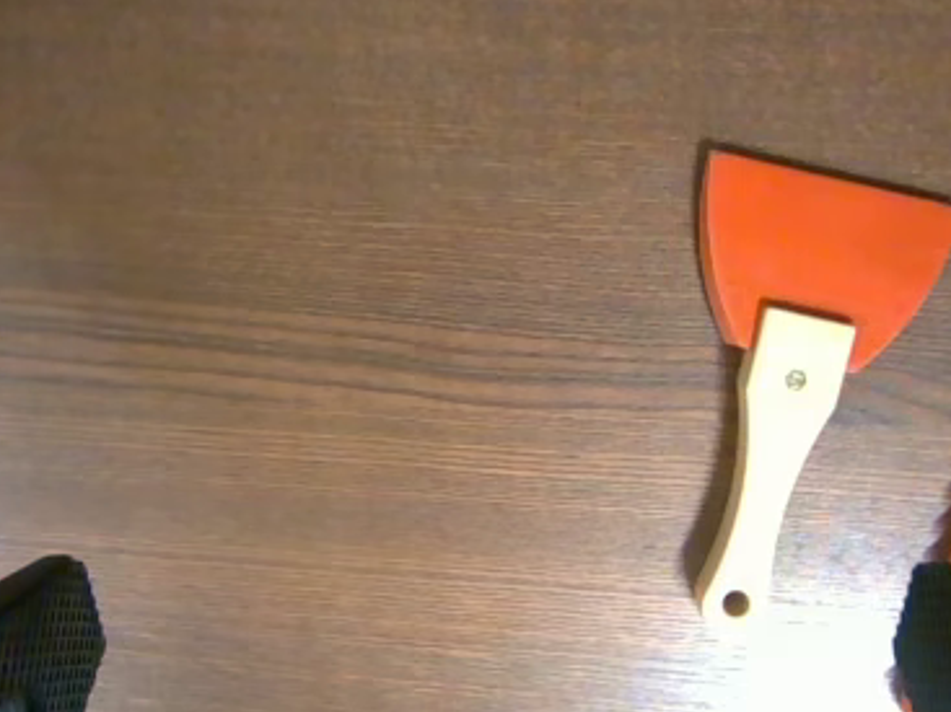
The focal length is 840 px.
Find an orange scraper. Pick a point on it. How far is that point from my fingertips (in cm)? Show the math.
Where the fingertips would meet: at (488, 601), depth ≈ 9.5 cm
Orange scraper: at (822, 244), depth ≈ 31.6 cm
Ahead = object depth - fingertip depth = 31.6 - 9.5 = 22.1 cm
Right of the fingertips ≈ 12.5 cm
Down from the fingertips ≈ -5.3 cm
Distance = √(ahead² + right² + down²) = √(22.1² + 12.5² + (-5.3)²) = 25.9 cm
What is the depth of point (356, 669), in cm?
34.3
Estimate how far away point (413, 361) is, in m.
0.334
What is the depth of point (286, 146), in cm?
33.1
